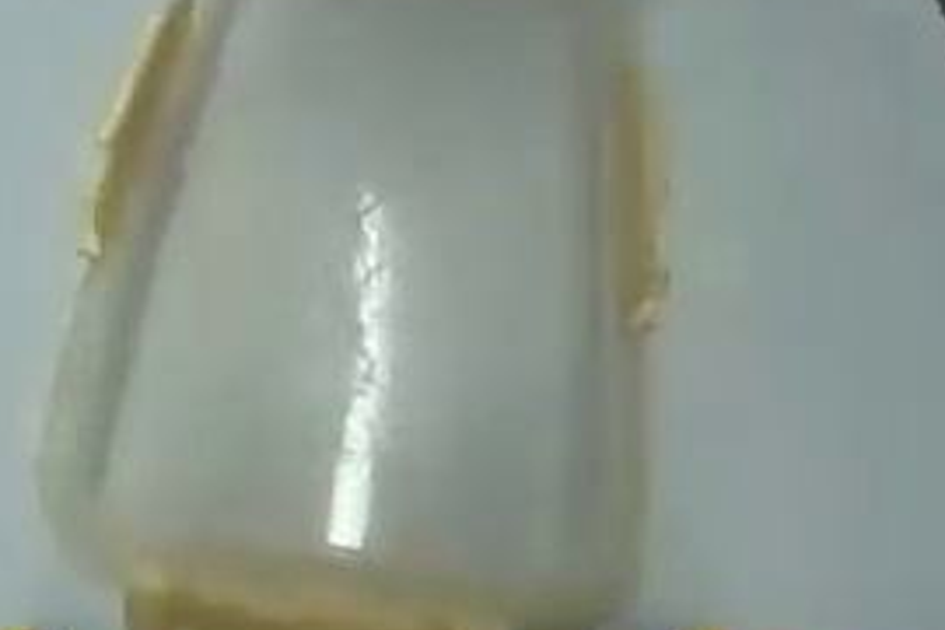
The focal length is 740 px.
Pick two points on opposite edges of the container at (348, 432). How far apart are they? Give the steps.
Physical size ≈ 11.7 cm
Opposite edges: (89, 275), (646, 329)
Size in pixels = √((646 - 89)² + (329 - 275)²) = 560 px
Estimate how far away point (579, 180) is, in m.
0.162
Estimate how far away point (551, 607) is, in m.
0.124
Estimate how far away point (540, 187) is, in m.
0.160
